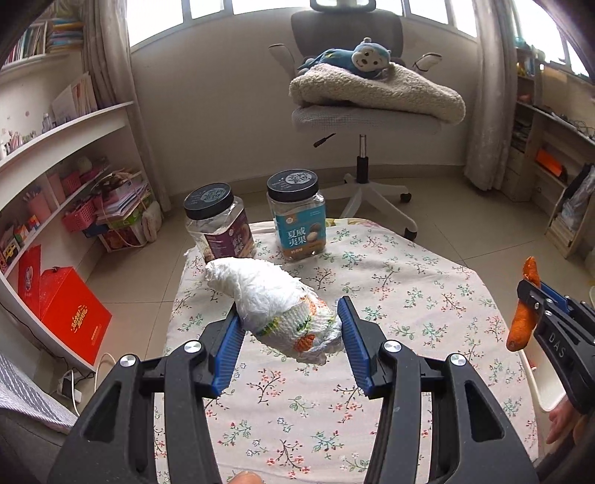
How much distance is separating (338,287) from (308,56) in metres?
0.96

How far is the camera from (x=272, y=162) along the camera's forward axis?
4.067 ft

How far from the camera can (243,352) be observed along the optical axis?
0.33 meters

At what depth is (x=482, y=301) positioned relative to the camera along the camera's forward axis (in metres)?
0.32

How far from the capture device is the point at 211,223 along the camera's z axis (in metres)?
0.37

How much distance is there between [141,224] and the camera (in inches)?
39.88

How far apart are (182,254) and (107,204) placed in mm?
484

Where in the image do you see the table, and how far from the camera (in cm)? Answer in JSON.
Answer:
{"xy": [409, 298], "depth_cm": 36.5}

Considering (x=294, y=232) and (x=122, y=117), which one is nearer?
(x=294, y=232)

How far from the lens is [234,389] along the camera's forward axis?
0.913 feet

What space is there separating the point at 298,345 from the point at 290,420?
0.770 feet

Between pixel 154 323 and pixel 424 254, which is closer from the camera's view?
pixel 424 254

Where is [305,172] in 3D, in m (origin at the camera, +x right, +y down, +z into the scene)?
(0.023, -0.139, 0.419)

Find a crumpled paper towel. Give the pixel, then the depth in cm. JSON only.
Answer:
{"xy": [275, 298], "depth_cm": 9.6}

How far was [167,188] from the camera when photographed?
4.058 feet

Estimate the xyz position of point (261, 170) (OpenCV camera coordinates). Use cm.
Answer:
(-18.3, -43.6, 126.4)

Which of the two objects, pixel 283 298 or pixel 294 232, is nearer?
pixel 283 298

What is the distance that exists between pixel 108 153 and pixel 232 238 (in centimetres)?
120.2

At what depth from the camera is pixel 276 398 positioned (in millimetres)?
264
